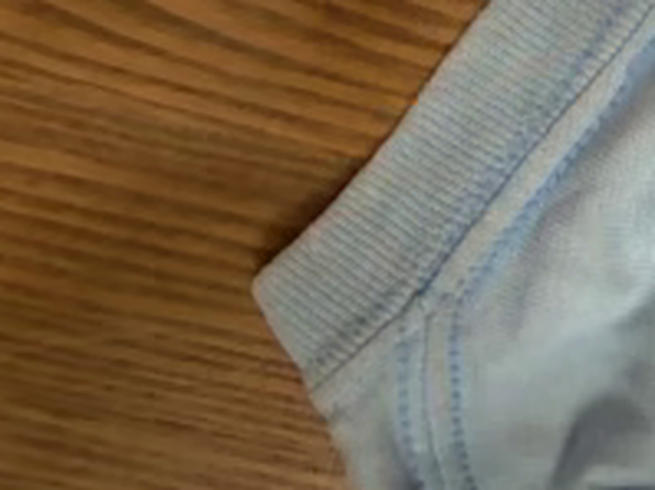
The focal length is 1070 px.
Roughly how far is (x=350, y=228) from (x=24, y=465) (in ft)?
0.218

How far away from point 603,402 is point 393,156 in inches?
1.92

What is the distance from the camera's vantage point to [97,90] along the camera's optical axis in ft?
0.537

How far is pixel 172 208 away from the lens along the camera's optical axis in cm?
16.6

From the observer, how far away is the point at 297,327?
0.160 meters

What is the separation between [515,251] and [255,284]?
3.8cm

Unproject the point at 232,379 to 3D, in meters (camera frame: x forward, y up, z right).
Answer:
(0.171, -0.021, -0.014)

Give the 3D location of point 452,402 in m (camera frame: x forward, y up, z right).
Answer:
(0.160, -0.024, 0.019)

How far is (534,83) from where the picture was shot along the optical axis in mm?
150

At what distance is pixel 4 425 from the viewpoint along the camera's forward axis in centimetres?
17.8

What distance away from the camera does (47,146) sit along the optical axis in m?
0.167

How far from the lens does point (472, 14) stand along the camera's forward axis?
0.505 ft

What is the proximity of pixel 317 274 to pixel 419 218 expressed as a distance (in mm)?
17

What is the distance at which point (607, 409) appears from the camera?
158 mm

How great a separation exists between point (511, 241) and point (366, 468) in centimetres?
4.0

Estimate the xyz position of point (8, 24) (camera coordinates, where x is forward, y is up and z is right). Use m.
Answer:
(0.163, 0.031, -0.044)

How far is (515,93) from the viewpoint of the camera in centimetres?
15.1
